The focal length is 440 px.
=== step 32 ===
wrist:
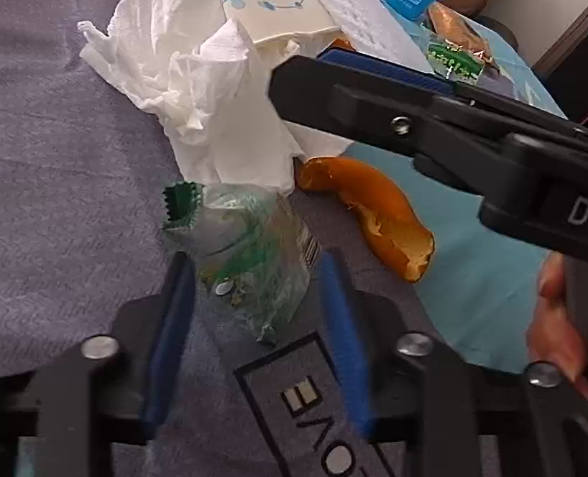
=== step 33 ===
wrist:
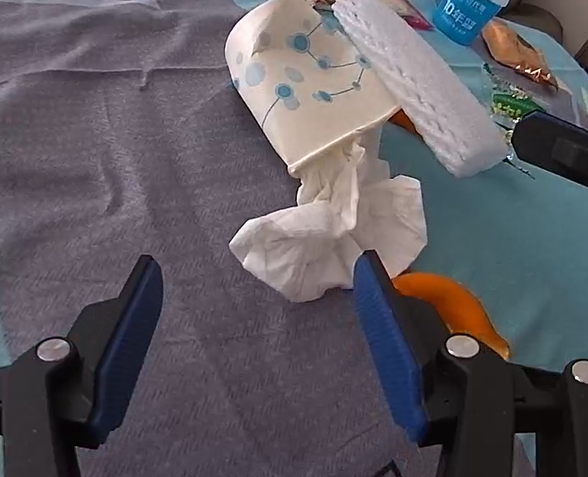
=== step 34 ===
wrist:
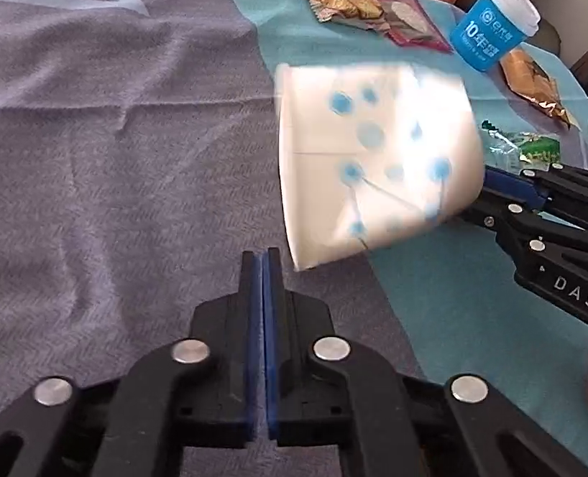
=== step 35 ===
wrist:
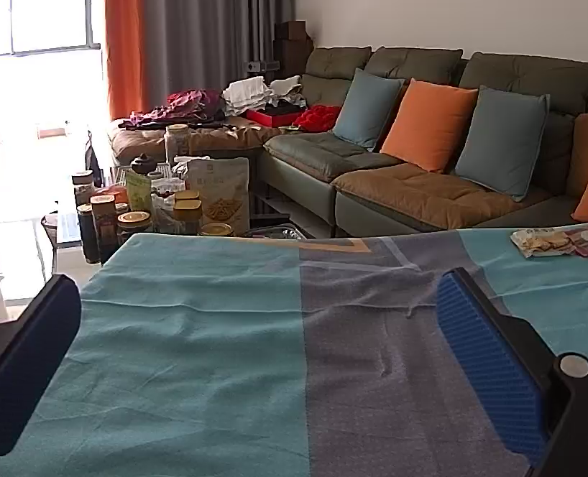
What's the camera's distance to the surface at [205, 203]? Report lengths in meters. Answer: ~1.158 metres
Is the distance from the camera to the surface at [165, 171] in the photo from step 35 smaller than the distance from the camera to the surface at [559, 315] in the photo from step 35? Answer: No
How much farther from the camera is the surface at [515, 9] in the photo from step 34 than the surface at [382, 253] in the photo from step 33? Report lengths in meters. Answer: 0.109 metres
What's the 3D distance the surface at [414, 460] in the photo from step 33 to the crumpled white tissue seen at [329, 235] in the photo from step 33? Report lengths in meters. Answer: ~0.096 metres
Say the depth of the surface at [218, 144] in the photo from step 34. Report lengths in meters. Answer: ~0.172 metres
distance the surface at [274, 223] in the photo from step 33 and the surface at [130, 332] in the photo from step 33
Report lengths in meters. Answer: ~0.076 metres
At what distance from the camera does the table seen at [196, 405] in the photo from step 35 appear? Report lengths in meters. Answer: ~0.242 metres
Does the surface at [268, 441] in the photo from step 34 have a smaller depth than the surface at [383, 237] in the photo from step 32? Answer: Yes
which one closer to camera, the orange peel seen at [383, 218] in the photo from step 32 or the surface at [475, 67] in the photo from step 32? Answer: The orange peel seen at [383, 218] in the photo from step 32
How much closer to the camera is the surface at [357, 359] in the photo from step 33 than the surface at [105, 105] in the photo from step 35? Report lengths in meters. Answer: 3.212 metres
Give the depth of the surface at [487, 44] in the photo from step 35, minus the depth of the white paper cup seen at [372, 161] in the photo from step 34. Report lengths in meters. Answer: 1.819 metres
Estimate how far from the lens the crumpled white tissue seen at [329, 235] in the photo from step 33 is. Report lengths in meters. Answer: ~0.165 metres
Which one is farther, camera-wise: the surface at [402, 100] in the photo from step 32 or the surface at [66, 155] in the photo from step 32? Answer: The surface at [66, 155] in the photo from step 32
